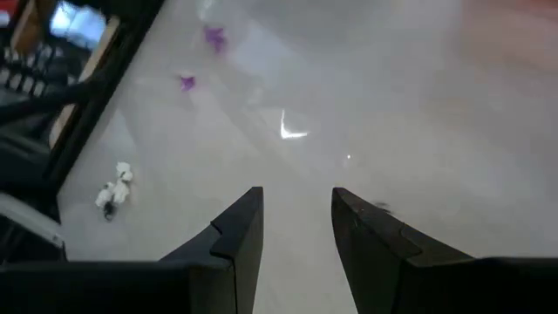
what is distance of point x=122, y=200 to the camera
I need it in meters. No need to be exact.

Approximately 0.37 m

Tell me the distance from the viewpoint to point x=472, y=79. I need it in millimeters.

Approximately 169 mm

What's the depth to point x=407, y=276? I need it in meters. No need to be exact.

Approximately 0.06 m

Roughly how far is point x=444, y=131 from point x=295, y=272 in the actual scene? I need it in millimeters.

Approximately 138 mm

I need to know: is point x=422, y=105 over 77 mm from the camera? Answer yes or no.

Yes

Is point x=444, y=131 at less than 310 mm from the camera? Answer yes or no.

Yes

